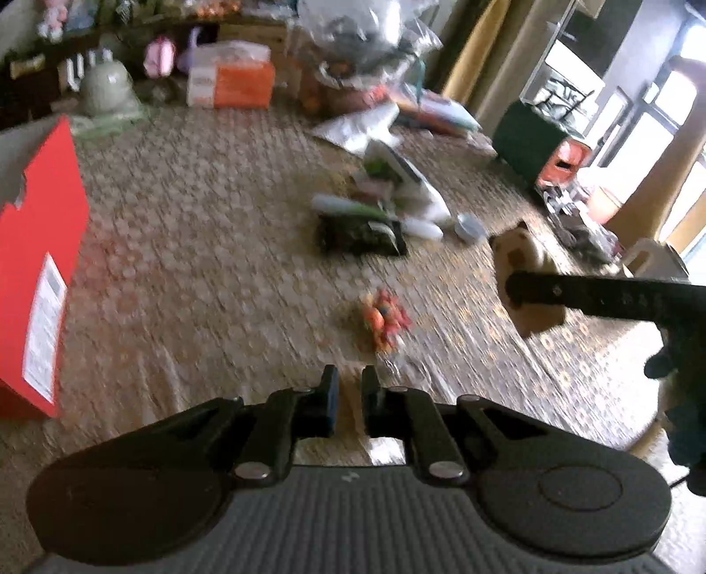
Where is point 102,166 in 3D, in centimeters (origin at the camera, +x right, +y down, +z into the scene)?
(-29.3, -15.2, 28.7)

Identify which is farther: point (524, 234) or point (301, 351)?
point (301, 351)

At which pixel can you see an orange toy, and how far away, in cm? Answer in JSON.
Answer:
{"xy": [384, 320], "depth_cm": 25.5}

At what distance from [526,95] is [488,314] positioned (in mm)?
1671

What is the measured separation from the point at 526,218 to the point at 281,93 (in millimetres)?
473

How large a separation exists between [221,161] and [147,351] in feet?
0.791

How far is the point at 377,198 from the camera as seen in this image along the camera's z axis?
33.4cm

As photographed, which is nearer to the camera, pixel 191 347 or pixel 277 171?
pixel 191 347

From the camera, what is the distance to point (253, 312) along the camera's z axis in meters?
0.240

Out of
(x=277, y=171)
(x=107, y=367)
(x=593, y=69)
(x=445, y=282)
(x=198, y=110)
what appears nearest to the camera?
(x=107, y=367)

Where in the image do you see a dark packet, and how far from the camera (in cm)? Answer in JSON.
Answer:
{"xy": [362, 232], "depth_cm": 28.9}

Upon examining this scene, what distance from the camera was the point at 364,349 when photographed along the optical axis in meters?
0.249

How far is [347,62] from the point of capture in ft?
1.377

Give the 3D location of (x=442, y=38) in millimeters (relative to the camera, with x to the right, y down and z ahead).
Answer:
(467, -1306, 1264)

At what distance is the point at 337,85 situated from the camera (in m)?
0.430

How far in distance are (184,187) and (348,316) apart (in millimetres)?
217

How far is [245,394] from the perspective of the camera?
202 millimetres

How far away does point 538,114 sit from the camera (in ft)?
1.556

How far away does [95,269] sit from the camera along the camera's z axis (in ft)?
0.708
